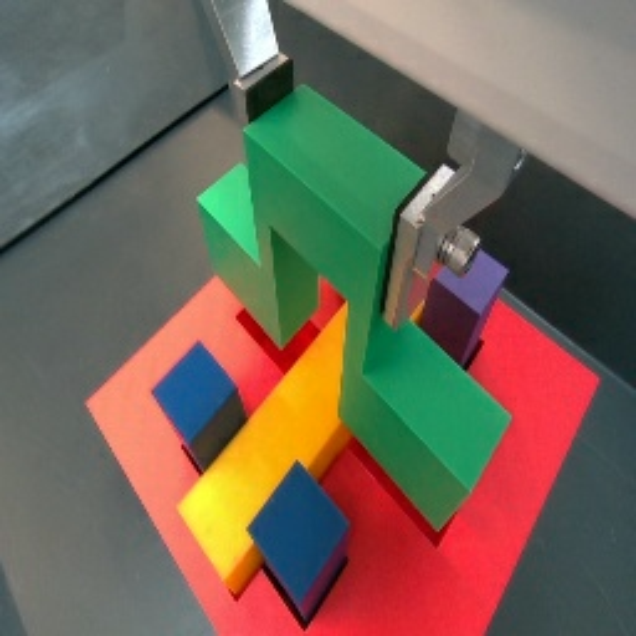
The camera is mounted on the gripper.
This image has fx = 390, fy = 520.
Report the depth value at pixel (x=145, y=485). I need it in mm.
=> around 221 mm
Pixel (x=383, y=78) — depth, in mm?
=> around 353 mm
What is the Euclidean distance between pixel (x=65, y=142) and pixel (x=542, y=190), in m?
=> around 0.446 m
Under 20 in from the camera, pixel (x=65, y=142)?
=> yep
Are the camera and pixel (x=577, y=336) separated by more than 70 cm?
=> nope
